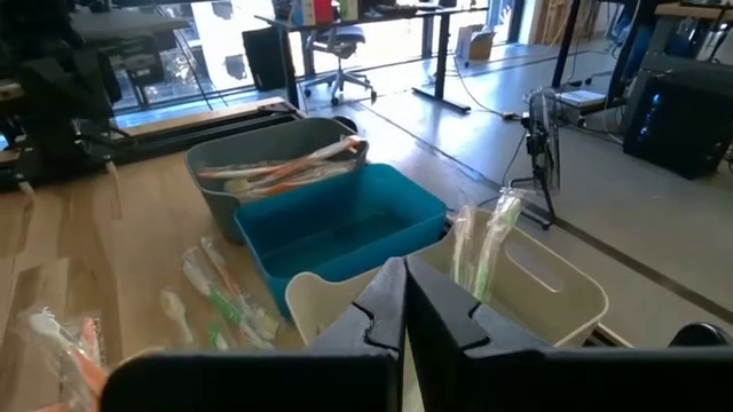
### Depth to the spot at [176, 150], please. In mm, please. Answer in a sentence.
It's 634 millimeters away.

### Depth to the spot at [442, 373], please. In mm, please. Answer in a sentence.
It's 68 millimeters away.

### Depth to the spot at [399, 46], please. In mm, please. Answer in a sentence.
It's 3983 millimeters away.

### Depth to the spot at [58, 391], please. In mm, please. Answer in a sentence.
It's 281 millimeters away.

### Depth to the spot at [455, 319], please. In mm, please. Answer in a sentence.
It's 67 millimeters away.

### Depth to the spot at [328, 82], please. In mm, please. Answer in a sentence.
It's 3515 millimeters away.

### From where this photo was taken, how far away is the spot at [155, 340], in mm? Answer in a sentence.
I'd say 317 millimeters.

### Based on this photo, what's the distance between the spot at [399, 46] and the spot at [176, 150], in mm? Answer in a sentence.
My estimate is 3769 millimeters.

